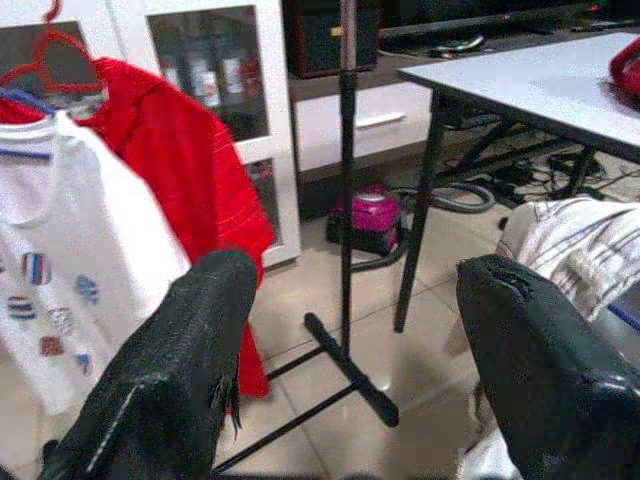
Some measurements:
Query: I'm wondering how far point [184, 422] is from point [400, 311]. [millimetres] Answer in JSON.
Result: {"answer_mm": 1038}
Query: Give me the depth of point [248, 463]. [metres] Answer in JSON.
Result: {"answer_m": 0.866}
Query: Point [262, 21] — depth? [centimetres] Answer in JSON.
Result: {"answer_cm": 91.4}
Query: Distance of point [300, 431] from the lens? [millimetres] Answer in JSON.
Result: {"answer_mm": 913}
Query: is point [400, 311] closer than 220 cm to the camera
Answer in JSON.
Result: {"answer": true}
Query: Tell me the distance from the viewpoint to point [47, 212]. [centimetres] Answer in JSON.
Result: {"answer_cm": 45.7}
